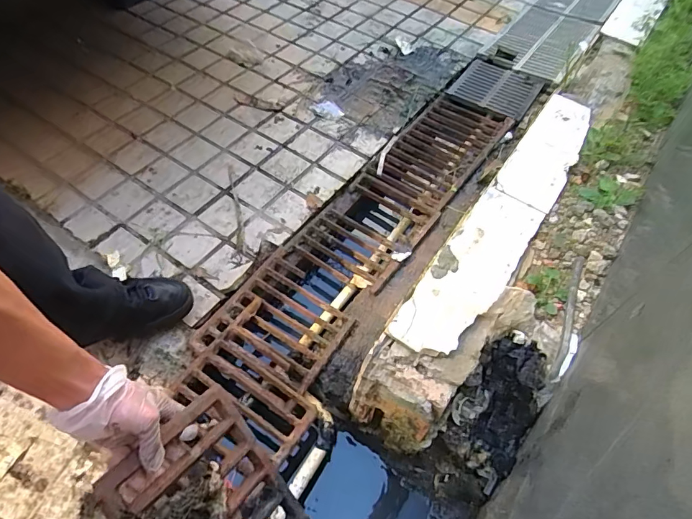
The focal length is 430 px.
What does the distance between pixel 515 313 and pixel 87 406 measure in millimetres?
593

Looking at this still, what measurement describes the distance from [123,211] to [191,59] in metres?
0.77

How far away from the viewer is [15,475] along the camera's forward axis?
2.236 feet

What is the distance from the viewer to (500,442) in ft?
2.25

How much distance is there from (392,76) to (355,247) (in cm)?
72.9

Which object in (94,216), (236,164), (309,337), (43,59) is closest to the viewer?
(309,337)

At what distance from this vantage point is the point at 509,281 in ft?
2.43

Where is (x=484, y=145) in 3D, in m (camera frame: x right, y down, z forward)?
(0.406, -0.333, 1.249)

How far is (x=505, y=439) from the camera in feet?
2.25

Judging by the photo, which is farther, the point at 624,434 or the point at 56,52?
the point at 56,52

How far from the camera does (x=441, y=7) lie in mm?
1775

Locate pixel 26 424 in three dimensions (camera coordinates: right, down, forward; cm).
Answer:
(-54.4, 28.2, 72.7)

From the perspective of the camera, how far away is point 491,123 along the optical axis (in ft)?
4.28

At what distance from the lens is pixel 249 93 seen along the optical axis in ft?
4.59

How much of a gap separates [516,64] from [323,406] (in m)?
1.30

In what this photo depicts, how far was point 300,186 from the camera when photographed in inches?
44.50

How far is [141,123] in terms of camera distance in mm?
1288

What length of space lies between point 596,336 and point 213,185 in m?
0.92

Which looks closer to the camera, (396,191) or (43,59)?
(396,191)

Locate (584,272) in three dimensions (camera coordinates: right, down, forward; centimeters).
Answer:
(42.7, 2.4, 76.5)

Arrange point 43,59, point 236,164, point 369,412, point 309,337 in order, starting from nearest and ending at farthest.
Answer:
point 369,412 → point 309,337 → point 236,164 → point 43,59

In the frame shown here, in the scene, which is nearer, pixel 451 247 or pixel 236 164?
pixel 451 247

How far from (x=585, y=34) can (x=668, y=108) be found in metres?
0.72
